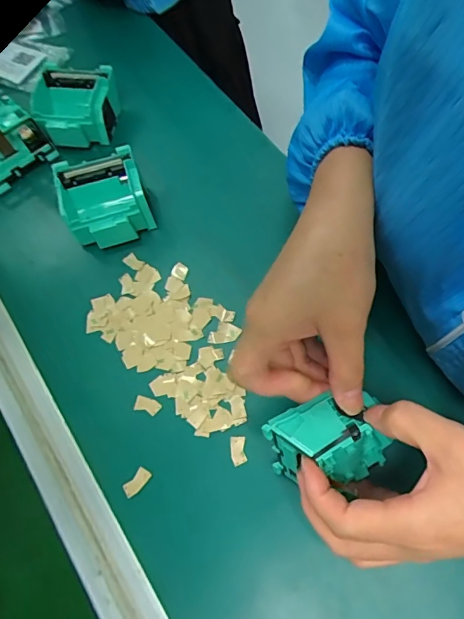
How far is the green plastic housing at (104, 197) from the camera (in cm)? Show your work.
Edge pixels: (91, 160), (116, 246)
Real span ≈ 8.1 cm
Span in pixels = √((116 - 91)² + (246 - 160)²) = 90 px
Focal length ≈ 440 px
Depth = focal length · real span / span in pixels = 440 · 8.1 / 90 = 39.6 cm
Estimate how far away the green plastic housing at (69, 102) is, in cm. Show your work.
Edge pixels: (30, 107), (119, 107)
Real span ≈ 8.9 cm
Span in pixels = 119 - 30 = 89 px
Depth = focal length · real span / span in pixels = 440 · 8.9 / 89 = 44.0 cm
